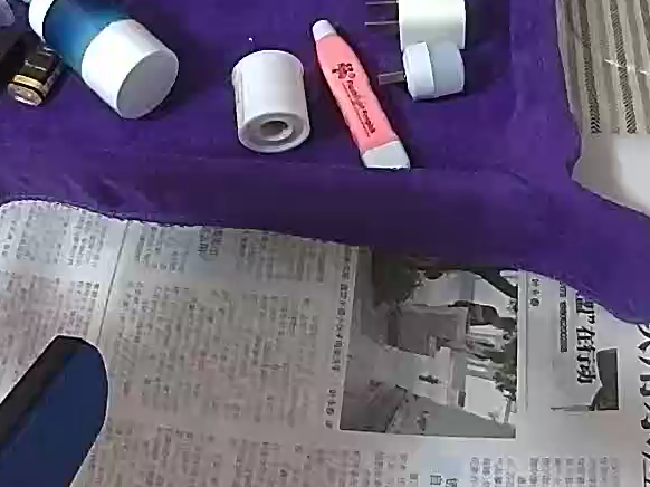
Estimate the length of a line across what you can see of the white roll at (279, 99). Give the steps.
Physical span ≈ 2.8 cm
Opposite edges: (235, 105), (305, 97)
Apparent span = √((305 - 235)² + (105 - 97)²) = 70 px
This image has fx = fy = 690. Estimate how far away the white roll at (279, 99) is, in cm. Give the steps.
Depth = focal length · physical span / apparent span = 690 · 2.8 / 70 = 27.6 cm
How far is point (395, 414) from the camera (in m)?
0.223
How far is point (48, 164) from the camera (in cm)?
24.5
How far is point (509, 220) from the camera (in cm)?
23.2
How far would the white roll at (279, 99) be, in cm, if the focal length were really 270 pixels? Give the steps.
Depth = focal length · physical span / apparent span = 270 · 2.8 / 70 = 10.8 cm
